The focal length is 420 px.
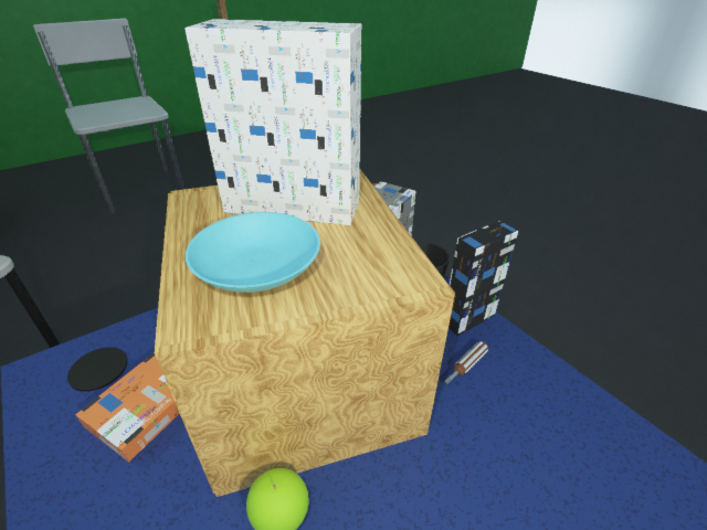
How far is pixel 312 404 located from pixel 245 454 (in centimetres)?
10.2

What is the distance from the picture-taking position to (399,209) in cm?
69.0

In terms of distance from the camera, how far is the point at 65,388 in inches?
25.51

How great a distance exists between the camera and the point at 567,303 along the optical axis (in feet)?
5.616

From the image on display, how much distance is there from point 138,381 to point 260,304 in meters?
0.330

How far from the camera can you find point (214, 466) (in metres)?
0.482

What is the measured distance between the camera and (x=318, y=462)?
0.544m

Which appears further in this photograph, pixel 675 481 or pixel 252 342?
pixel 675 481

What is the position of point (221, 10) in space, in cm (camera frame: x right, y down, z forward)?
(-75.2, -145.1, 239.9)

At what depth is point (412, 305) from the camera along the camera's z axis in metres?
0.422

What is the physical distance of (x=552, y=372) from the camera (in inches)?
26.54

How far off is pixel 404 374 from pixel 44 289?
1865 millimetres

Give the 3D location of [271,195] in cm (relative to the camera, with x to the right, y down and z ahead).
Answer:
(-10.3, -8.7, 52.9)

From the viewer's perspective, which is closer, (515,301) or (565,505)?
(565,505)

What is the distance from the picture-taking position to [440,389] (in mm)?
648

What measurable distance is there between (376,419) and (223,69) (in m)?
0.440

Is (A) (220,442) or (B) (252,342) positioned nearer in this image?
(B) (252,342)
